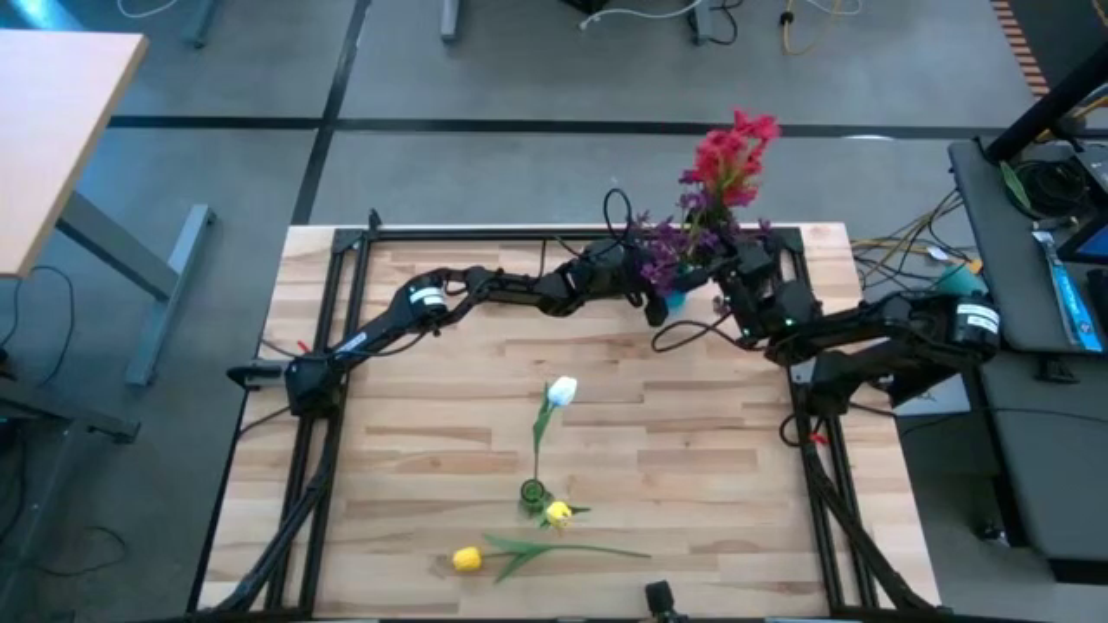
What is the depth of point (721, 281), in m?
0.876
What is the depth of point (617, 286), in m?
0.999
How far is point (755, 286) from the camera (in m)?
0.855
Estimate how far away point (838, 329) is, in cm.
78.0
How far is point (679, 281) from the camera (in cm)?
86.5
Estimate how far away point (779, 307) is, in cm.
79.5
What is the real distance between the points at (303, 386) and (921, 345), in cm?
90.5
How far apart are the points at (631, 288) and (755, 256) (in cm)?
25.6
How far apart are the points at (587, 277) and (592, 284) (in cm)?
1.7
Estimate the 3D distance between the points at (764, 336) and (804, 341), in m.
0.059
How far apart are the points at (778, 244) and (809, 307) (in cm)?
13.0
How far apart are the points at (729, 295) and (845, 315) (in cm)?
16.6
